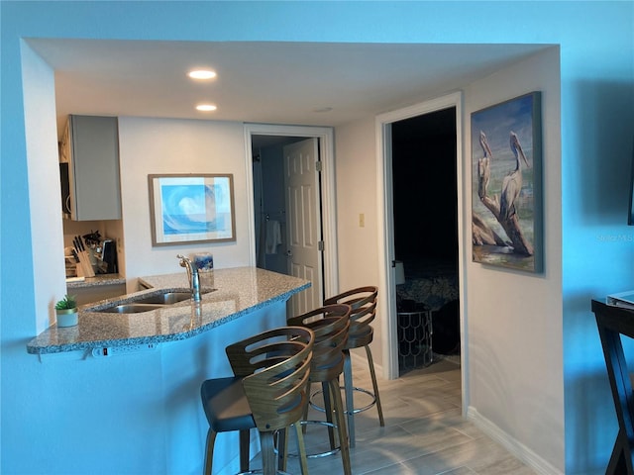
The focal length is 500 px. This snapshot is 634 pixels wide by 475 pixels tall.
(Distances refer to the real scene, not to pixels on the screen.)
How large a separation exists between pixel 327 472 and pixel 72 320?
1521mm

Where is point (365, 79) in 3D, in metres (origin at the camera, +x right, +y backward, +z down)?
(0.27, -2.82, -0.88)

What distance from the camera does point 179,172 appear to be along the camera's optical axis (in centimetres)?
397

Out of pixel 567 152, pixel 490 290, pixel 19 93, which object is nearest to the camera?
pixel 19 93

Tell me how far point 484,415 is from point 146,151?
3024 millimetres

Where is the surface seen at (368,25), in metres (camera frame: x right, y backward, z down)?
(0.22, -2.20, -0.93)

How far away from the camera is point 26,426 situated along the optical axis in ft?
6.68

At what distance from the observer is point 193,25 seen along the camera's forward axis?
2090 millimetres

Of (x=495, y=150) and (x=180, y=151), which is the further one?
(x=180, y=151)

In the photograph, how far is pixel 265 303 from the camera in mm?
2598

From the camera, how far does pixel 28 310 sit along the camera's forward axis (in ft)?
6.62

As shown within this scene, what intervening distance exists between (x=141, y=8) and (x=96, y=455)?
6.10ft

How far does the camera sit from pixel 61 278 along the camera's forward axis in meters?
2.39

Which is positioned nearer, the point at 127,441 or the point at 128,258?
the point at 127,441

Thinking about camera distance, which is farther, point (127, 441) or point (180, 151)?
point (180, 151)

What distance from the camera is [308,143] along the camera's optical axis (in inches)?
187

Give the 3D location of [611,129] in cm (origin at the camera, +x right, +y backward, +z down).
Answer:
(141, -241, -52)

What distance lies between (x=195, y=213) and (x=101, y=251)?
3.00 feet

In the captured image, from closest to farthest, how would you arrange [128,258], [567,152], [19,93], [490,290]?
[19,93] < [567,152] < [490,290] < [128,258]

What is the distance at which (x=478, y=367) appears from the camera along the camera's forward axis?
3.14 m

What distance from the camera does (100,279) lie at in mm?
3867

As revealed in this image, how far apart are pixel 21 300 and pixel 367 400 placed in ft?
8.00

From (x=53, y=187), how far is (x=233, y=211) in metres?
1.94
